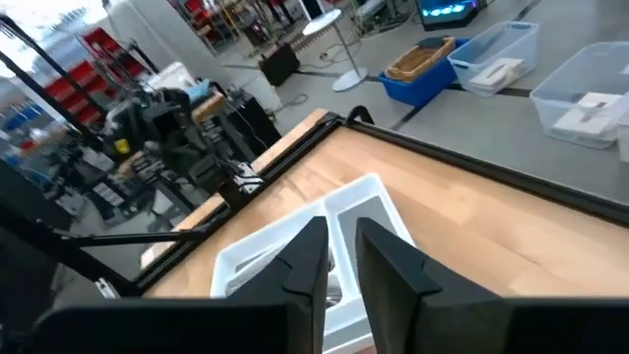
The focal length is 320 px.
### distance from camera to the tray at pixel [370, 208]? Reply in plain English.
The tray at pixel [370, 208] lies at roughly 630 mm from the camera.

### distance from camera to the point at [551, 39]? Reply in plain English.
The point at [551, 39] lies at roughly 2115 mm from the camera.

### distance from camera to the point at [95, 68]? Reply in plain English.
The point at [95, 68] lies at roughly 2554 mm from the camera.

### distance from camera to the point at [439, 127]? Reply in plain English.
The point at [439, 127] lies at roughly 2046 mm from the camera.

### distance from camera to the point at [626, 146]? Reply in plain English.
The point at [626, 146] lies at roughly 1321 mm from the camera.

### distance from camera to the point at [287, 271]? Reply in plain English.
The point at [287, 271] lies at roughly 66 mm from the camera.

